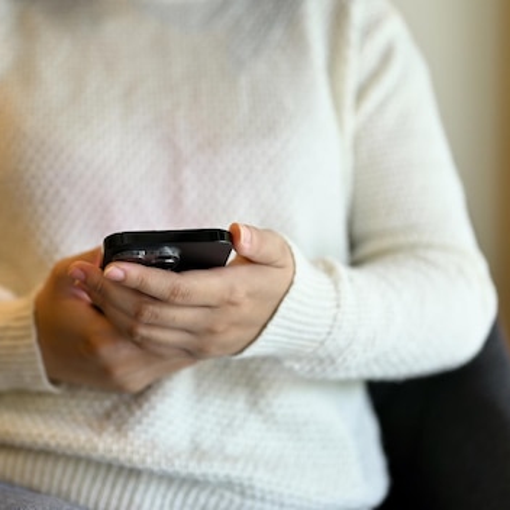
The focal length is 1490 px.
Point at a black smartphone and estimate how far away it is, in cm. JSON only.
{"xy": [170, 248], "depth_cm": 84.2}
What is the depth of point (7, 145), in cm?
107.5
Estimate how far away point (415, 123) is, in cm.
111.4
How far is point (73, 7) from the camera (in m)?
1.119
